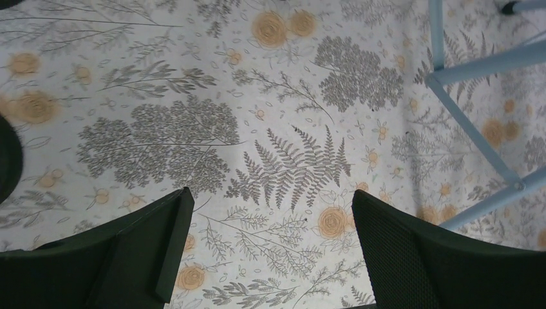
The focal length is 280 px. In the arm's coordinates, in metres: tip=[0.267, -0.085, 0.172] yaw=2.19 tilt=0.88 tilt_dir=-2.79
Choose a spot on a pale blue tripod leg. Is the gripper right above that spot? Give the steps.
Pale blue tripod leg: pixel (533, 180)
Going straight down, the gripper lands at: (228, 170)
Error right in the image ≈ 0.247 m
Error up in the image ≈ -0.004 m
Image right, in the arm's axes = (cos(yaw), sin(yaw)) = (cos(2.19), sin(2.19)) = (-0.580, 0.814)
Image up, in the arm's axes = (-sin(yaw), cos(yaw)) = (-0.814, -0.580)
Move = error right × image right + error up × image up = 0.247 × (-0.580, 0.814) + (-0.004) × (-0.814, -0.580) = (-0.140, 0.203) m
Target = tip + move = (0.267, -0.085) + (-0.140, 0.203) = (0.127, 0.118) m
Length of the move = √((-0.140)² + 0.203²) = 0.247 m
Lined up (within 0.02 m)? 0.247 ≥ 0.02, so no
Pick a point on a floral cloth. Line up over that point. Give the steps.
Floral cloth: pixel (256, 101)
Going straight down, the gripper lands at: (228, 170)
Error right in the image ≈ 0.031 m
Error up in the image ≈ 0.076 m
Image right, in the arm's axes = (cos(yaw), sin(yaw)) = (cos(2.19), sin(2.19)) = (-0.580, 0.814)
Image up, in the arm's axes = (-sin(yaw), cos(yaw)) = (-0.814, -0.580)
Move = error right × image right + error up × image up = 0.031 × (-0.580, 0.814) + 0.076 × (-0.814, -0.580) = (-0.080, -0.019) m
Target = tip + move = (0.267, -0.085) + (-0.080, -0.019) = (0.187, -0.104) m
Length of the move = √((-0.080)² + (-0.019)²) = 0.082 m
Lined up already (within 0.02 m)? 0.082 ≥ 0.02, so no
